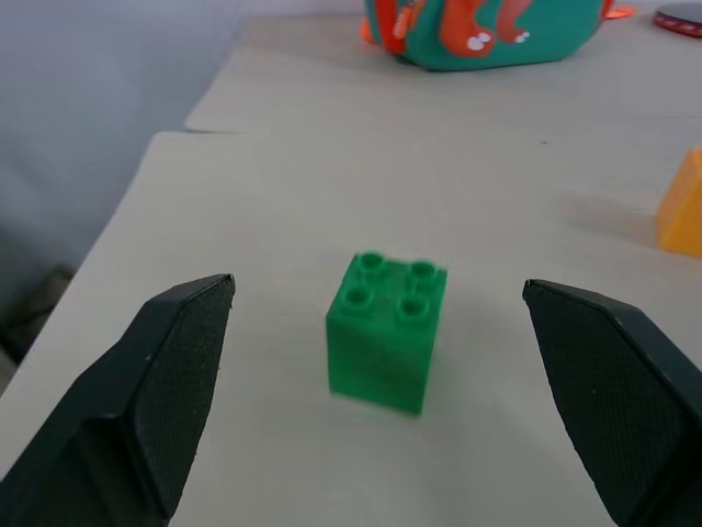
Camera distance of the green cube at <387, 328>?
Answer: 12.6cm
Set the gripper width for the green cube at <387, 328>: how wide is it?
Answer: 3.2cm
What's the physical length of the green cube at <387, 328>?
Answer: 4.7cm
